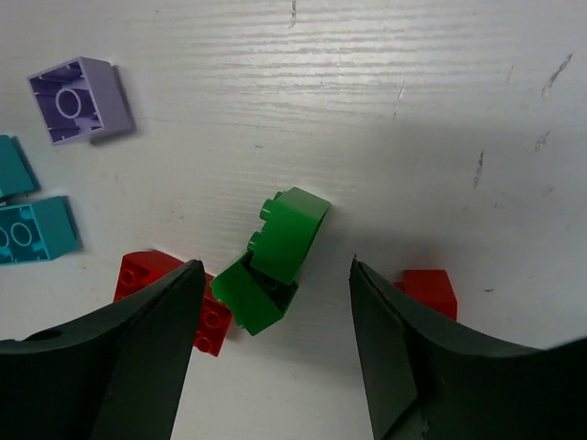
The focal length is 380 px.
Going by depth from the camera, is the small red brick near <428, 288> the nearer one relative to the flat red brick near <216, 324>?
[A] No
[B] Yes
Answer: [B] Yes
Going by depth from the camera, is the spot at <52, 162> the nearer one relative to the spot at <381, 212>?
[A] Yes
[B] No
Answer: [B] No
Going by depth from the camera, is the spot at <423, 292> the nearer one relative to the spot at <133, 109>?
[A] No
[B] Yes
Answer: [B] Yes
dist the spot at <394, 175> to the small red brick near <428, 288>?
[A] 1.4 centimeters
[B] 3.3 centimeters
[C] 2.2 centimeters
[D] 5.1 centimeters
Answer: [D] 5.1 centimeters
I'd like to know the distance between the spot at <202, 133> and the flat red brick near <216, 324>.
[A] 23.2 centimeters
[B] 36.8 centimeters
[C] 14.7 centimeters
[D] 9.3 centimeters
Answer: [D] 9.3 centimeters
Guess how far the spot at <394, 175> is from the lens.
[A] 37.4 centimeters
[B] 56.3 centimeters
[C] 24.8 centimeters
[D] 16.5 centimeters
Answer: [D] 16.5 centimeters
